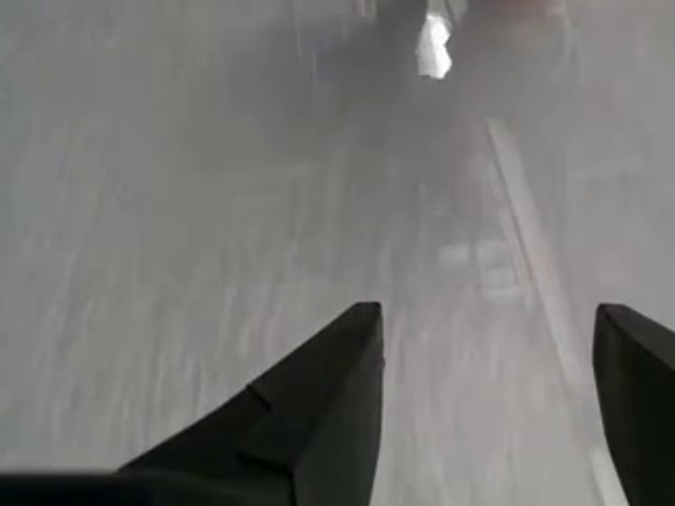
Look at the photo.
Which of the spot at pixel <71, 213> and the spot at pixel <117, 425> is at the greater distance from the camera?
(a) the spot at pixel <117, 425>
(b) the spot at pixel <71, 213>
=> b
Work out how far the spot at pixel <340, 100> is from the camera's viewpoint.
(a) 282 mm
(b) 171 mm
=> a
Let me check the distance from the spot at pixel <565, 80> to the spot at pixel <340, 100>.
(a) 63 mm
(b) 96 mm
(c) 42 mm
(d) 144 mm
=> b
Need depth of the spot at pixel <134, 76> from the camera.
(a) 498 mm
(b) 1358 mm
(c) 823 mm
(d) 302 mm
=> d
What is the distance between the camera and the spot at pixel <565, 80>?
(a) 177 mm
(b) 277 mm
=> b
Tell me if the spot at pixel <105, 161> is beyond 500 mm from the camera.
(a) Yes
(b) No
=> b
